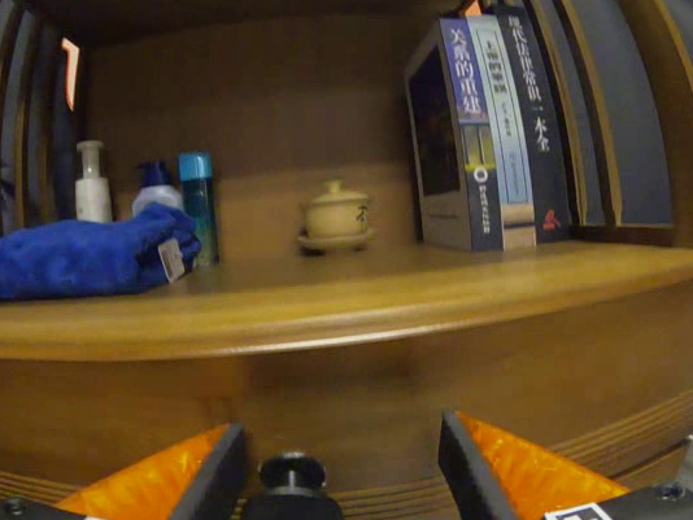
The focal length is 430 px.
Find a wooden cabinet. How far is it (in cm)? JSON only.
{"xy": [300, 384], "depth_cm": 16.3}
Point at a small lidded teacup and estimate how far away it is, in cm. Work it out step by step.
Position in the image: (335, 215)
Edges: (302, 219), (367, 214)
Apparent size = √((367 − 302)² + (219 − 214)²) = 65 px
Actual size ≈ 7.5 cm
Depth = focal length × actual size ÷ apparent size = 430 × 7.5 ÷ 65 = 49.6 cm
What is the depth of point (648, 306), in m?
0.180
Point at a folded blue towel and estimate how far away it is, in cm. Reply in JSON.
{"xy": [86, 257], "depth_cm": 28.6}
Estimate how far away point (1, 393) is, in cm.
15.3
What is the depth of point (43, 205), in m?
0.419
